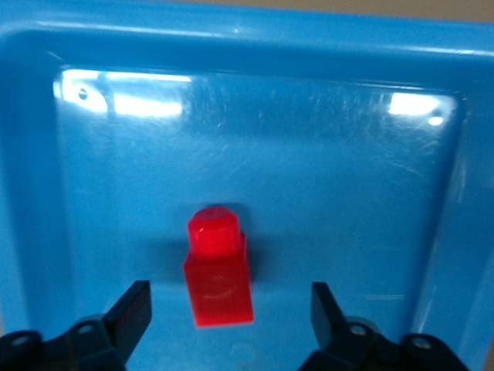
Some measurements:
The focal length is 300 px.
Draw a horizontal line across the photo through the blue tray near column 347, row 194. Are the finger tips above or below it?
Below.
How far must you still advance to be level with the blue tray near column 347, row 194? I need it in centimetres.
1.0 centimetres.
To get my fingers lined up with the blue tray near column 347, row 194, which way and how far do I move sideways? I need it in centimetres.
6.6 centimetres to the right.
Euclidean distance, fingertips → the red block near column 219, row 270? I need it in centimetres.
2.8 centimetres.
